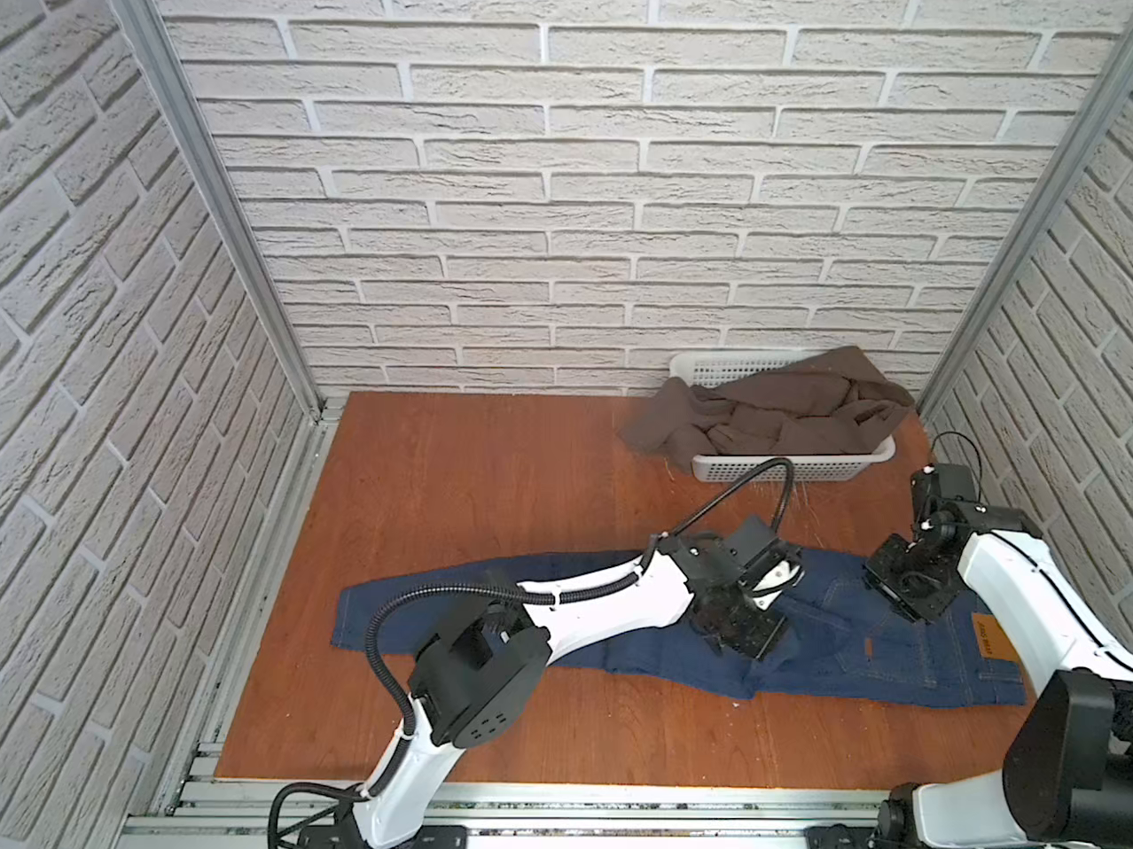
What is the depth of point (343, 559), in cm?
102.3
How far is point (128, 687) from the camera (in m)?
0.770
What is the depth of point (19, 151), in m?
0.610
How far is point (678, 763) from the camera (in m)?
0.835
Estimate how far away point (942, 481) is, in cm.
71.1
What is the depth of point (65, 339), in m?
0.668
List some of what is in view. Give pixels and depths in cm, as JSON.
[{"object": "brown trousers", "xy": [834, 401], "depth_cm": 115.0}]
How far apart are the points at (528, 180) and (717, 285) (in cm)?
35.7
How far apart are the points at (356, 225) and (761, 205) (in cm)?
62.6
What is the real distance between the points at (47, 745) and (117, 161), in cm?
64.6
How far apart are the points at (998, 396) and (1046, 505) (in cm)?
21.5
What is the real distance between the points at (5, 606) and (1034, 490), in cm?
128.8
